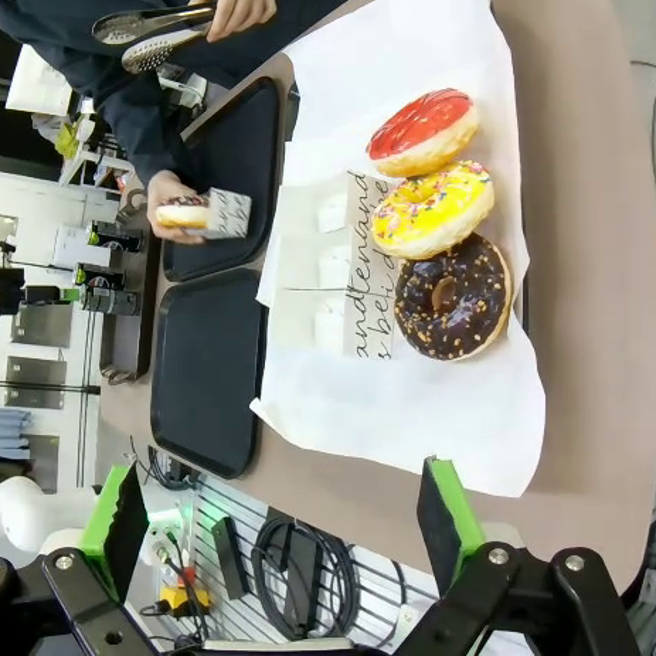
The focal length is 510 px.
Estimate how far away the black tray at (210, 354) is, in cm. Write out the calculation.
Physical size ≈ 27.0 cm
Opposite edges: (201, 466), (214, 277)
Size in pixels = √((214 − 201)² + (466 − 277)²) = 189 px
Distance = focal length × physical size ÷ size in pixels = 510 × 27.0 ÷ 189 = 72.9 cm
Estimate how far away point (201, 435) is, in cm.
71.1
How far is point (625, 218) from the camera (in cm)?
26.5
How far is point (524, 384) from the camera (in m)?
0.289
